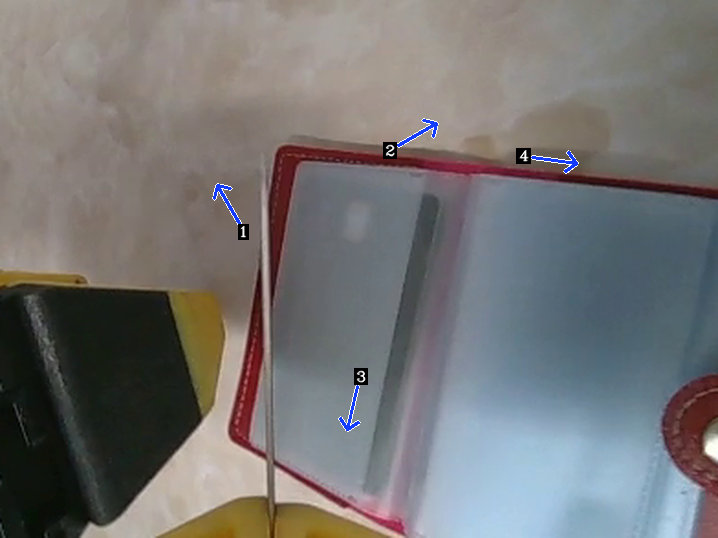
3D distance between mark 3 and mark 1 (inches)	4.5
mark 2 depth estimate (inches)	8.2
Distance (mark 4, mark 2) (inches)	1.7
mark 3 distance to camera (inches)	8.3
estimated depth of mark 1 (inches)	10.8
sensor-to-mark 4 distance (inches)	7.1
